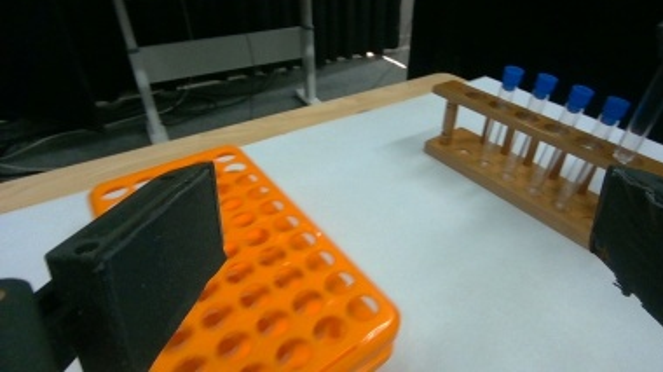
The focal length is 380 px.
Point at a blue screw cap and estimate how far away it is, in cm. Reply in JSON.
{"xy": [581, 93], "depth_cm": 31.2}
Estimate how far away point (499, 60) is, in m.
1.290
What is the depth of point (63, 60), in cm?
132.0
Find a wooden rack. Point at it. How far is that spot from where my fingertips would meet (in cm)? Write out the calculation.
Where the fingertips would meet: pixel (402, 188), depth: about 11.4 cm
Wooden rack: pixel (456, 147), depth: about 44.3 cm
Forward = object depth - fingertip depth = 44.3 - 11.4 = 32.9 cm
Right of the fingertips: about 9.1 cm
Down from the fingertips: about -2.6 cm
Distance = sqrt(forward^2 + right^2 + down^2) = sqrt(32.9^2 + 9.1^2 + (-2.6)^2) = 34.2 cm
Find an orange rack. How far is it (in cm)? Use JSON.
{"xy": [292, 313], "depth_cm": 21.6}
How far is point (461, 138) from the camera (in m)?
0.461
